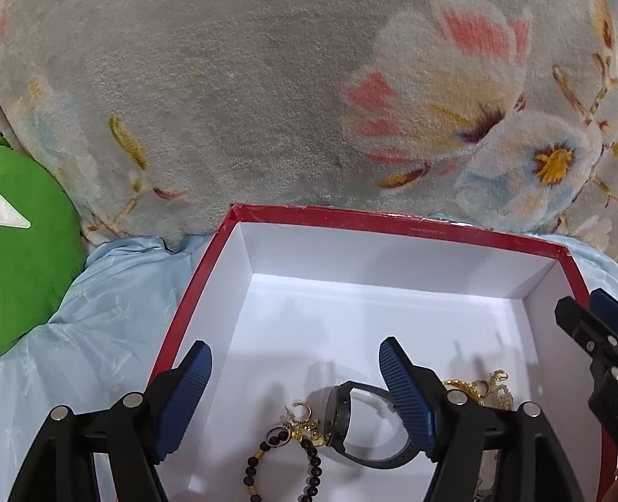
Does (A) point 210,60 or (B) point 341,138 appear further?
(B) point 341,138

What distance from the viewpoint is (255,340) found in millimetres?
238

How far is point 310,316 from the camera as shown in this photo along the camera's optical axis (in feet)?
0.84

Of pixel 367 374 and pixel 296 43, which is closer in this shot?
pixel 296 43

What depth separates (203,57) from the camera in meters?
0.18

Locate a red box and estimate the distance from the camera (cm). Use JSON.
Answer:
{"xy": [385, 221], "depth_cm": 21.6}

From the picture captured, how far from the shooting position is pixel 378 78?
0.19m

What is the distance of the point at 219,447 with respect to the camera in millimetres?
170

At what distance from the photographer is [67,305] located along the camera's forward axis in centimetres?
26.9

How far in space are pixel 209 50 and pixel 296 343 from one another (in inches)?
10.21

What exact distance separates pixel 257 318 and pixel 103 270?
238 mm

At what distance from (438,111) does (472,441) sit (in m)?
0.25

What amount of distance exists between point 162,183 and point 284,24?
21.1 cm

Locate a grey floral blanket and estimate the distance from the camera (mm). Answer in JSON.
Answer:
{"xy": [248, 107], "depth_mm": 220}

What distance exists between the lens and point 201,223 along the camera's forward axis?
0.33 meters

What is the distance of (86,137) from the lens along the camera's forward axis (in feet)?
0.73

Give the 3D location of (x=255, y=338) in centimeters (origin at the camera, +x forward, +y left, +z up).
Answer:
(23.9, 4.7, -7.7)

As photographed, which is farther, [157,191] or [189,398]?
[157,191]

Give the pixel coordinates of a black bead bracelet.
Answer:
[317,469]

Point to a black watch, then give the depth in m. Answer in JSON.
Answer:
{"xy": [339, 418], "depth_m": 0.155}

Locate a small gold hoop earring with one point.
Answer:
[303,411]

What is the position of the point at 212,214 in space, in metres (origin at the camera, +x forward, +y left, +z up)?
(0.319, 0.113, 0.044)
